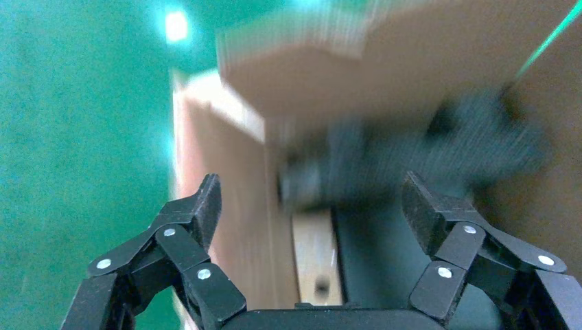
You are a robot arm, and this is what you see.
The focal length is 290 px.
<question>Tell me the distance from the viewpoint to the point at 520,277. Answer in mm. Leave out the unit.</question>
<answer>94</answer>
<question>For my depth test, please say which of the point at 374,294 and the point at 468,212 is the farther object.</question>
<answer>point at 374,294</answer>
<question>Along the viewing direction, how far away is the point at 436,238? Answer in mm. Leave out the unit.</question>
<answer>121</answer>
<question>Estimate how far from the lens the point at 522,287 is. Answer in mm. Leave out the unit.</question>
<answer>94</answer>
